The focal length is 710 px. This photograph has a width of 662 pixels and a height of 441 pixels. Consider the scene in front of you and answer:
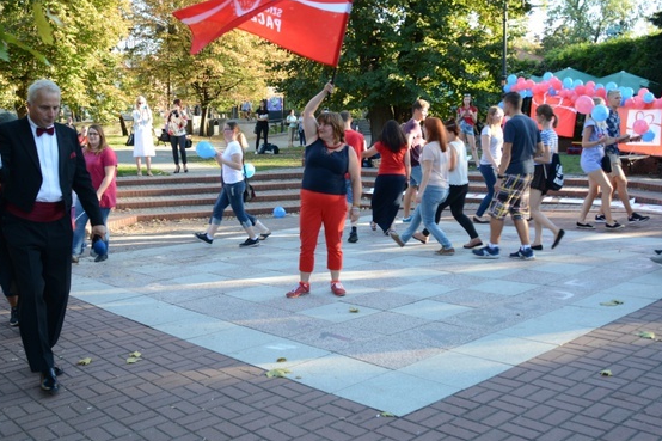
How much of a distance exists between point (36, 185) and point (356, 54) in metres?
19.0

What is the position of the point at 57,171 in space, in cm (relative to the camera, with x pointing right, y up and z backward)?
(-183, 33, -471)

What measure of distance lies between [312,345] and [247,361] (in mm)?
586

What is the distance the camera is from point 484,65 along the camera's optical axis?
2344 centimetres

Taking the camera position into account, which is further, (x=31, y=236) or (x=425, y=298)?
(x=425, y=298)

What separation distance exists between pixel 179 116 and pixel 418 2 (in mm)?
9096

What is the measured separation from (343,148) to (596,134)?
17.6 ft

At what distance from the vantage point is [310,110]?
7.38 metres

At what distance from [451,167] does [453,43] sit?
14.2m

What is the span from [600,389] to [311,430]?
6.36ft

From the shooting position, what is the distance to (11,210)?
15.3 feet

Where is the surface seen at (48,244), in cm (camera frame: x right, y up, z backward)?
(-189, -16, -469)

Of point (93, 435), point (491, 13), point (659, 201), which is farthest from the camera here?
point (491, 13)

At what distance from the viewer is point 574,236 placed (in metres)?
10.7

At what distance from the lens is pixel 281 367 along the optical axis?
5248 mm

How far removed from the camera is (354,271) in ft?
27.9

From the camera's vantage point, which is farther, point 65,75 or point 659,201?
point 65,75

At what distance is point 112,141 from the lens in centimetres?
3323

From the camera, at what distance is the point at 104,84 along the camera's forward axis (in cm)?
3083

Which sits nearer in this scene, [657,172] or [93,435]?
[93,435]

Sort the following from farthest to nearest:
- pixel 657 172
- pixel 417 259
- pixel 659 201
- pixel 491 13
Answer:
pixel 491 13
pixel 657 172
pixel 659 201
pixel 417 259

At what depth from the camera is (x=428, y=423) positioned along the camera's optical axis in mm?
4232

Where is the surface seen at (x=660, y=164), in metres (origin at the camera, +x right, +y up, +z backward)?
(7.95, 1.36, -17.67)
